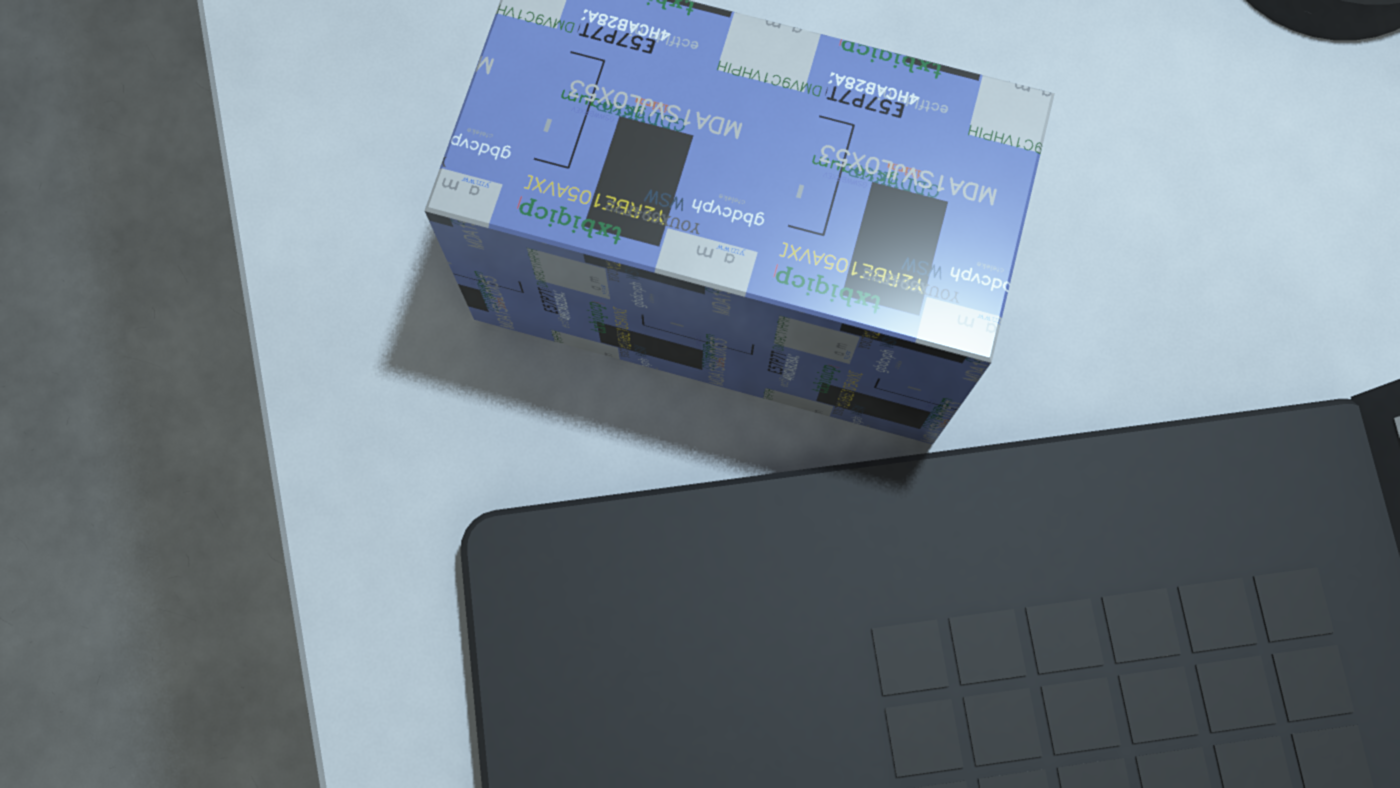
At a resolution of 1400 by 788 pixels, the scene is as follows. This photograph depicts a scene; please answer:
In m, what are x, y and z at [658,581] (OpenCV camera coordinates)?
(-0.010, 0.046, 0.344)

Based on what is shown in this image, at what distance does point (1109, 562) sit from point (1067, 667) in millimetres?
28

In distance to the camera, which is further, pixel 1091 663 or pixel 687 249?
pixel 1091 663

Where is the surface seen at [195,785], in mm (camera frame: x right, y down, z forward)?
(-358, 278, 997)

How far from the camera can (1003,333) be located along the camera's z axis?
1.229 ft

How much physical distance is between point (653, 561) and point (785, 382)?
5.5cm

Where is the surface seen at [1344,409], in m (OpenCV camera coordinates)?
(0.164, 0.004, 0.357)

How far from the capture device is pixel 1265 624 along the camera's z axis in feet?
1.121

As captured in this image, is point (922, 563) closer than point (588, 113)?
No

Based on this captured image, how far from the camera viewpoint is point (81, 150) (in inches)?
44.42

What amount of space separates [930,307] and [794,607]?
0.087m

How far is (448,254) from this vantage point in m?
0.327

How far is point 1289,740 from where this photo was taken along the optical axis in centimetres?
33.5

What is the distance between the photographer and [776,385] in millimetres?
354

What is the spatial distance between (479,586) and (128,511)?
0.800 metres

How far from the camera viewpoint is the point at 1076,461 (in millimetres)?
353

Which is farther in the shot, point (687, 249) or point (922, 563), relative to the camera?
point (922, 563)

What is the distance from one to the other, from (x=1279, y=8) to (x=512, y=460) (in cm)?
24.7

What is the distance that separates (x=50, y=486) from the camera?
1054mm

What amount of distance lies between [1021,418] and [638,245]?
0.409 feet

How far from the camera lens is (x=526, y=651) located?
339 mm
